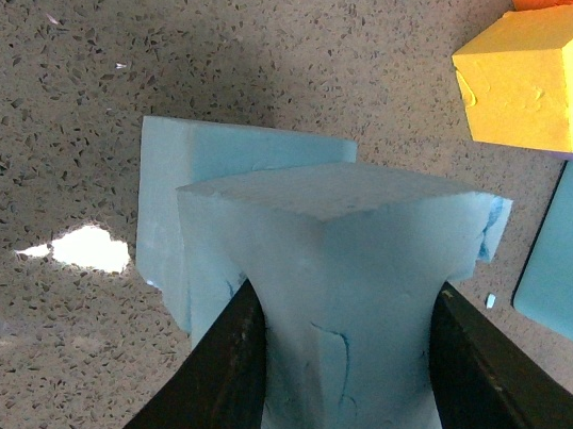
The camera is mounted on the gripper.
Input: In terms of distance from the camera, does the point at (x=39, y=16) exceed the held block near (x=333, y=226)? Write 1 for yes and 0 for no.
Output: 1
Input: Could you estimate how far the point at (x=275, y=204) is from the camera? Roughly is fine. Tell me briefly.
Output: 8 cm from the camera.
Input: Need depth of the point at (x=353, y=291) from the camera. Roughly is fine. Answer in a sentence.
Output: I'd say 7 cm.
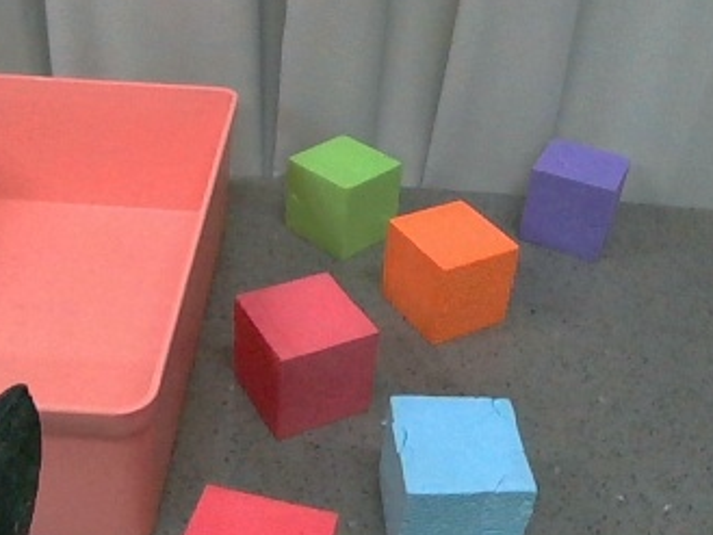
Input: In terms of distance from the camera, does the point at (x=7, y=5) exceed the point at (x=289, y=401)? Write 1 for yes and 0 for no.
Output: 1
Input: Could you estimate how far the point at (x=549, y=189) is from the camera? Roughly is fine. Tell me briefly.
Output: 65 cm from the camera.
Input: Need depth of the point at (x=265, y=22) from the camera. Roughly is fine. Answer in a sentence.
Output: I'd say 68 cm.
